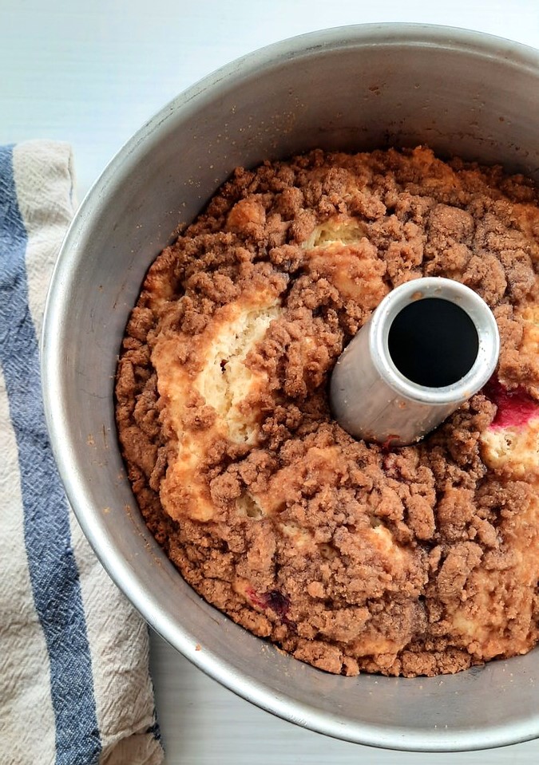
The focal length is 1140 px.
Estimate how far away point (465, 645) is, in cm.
42.8
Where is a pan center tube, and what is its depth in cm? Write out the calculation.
Position in the image: (414, 361)
Endpoints: (346, 430), (480, 297)
Span in pixels = √((480 − 346)² + (430 − 297)²) = 189 px
Actual span ≈ 6.7 cm
Distance = focal length × actual span / span in pixels = 1140 × 6.7 / 189 = 40.4 cm
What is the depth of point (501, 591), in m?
0.42
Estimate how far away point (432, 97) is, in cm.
45.3
